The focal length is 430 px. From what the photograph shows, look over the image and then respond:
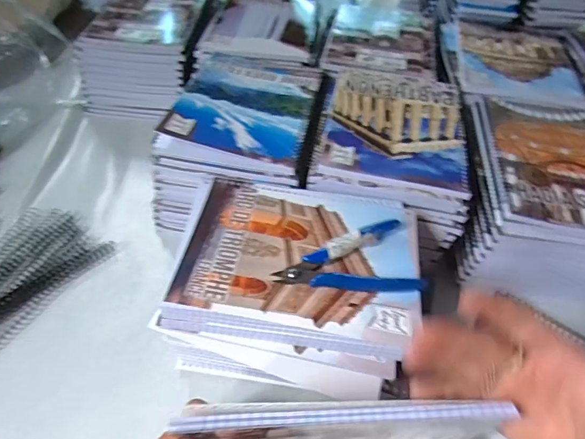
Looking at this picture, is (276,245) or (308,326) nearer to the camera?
(308,326)

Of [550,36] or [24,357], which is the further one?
[550,36]

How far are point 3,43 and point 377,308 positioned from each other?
61.6 centimetres

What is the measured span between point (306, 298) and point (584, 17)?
64.1 cm

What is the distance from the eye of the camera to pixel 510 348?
0.244 meters

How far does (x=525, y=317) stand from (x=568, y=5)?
0.615m

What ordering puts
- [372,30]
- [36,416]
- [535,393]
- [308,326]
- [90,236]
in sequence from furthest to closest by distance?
[372,30] → [90,236] → [36,416] → [308,326] → [535,393]

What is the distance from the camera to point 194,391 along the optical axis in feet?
1.259

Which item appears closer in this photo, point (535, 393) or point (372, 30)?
point (535, 393)

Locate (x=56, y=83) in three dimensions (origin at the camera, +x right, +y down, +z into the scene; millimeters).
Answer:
(-363, -210, 635)

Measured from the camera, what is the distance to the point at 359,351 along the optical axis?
0.343 metres

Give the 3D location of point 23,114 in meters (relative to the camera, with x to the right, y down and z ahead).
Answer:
(-0.411, -0.160, 0.626)

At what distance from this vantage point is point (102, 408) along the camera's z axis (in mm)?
373

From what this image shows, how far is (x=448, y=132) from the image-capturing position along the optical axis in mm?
477

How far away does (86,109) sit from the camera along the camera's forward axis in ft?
2.091

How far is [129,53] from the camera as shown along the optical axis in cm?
58.0

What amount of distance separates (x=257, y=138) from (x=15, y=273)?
0.977 ft

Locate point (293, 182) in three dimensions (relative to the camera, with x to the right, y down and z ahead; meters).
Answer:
(0.000, -0.038, 0.429)

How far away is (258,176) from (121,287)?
19.0 centimetres

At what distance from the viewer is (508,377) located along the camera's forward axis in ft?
0.829

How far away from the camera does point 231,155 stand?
42.5cm

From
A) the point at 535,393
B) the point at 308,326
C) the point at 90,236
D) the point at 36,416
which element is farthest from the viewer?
the point at 90,236

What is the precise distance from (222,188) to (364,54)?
11.93 inches
